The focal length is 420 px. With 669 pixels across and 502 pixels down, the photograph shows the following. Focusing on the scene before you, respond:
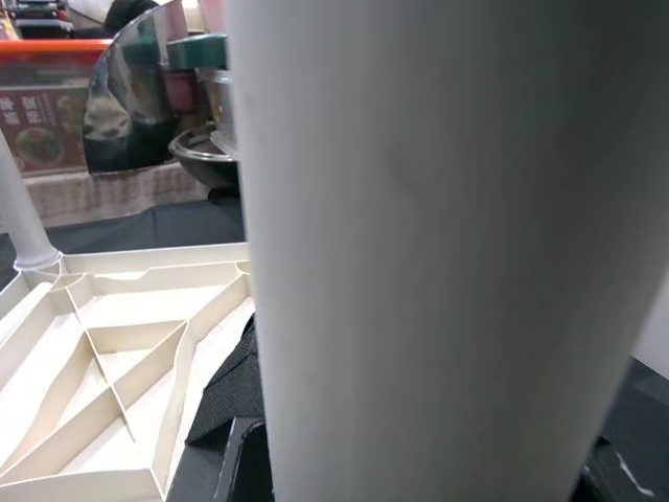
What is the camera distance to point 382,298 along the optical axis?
45 millimetres

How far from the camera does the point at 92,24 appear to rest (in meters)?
0.949

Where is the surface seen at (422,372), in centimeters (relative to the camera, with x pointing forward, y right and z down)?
(4.8, 1.0, 1.5)

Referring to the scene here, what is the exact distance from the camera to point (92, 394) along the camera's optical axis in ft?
1.218

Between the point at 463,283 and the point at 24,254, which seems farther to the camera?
the point at 24,254

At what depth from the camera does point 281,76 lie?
0.131 ft

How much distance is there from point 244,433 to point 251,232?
0.034 metres

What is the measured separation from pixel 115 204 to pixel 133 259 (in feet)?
1.517

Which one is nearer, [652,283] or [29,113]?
[652,283]

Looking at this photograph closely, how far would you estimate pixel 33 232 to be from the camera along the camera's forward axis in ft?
1.652

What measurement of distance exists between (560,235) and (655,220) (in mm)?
11

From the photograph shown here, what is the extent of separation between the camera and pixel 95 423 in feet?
1.098

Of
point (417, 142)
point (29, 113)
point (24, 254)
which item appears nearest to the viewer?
point (417, 142)

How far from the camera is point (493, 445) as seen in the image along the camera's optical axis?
0.053 metres

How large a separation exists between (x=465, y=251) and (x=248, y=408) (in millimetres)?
45

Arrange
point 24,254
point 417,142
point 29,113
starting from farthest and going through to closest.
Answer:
1. point 29,113
2. point 24,254
3. point 417,142

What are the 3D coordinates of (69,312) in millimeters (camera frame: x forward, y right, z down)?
(473, -296, 76)

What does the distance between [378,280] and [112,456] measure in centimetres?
35.1

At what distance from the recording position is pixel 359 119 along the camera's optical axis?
0.039 metres

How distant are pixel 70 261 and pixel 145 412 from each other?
0.275 m

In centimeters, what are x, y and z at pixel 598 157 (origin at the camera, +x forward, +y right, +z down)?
(3.9, 2.5, -0.8)

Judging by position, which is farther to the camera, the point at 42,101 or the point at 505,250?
the point at 42,101

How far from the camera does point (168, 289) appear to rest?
0.514 metres
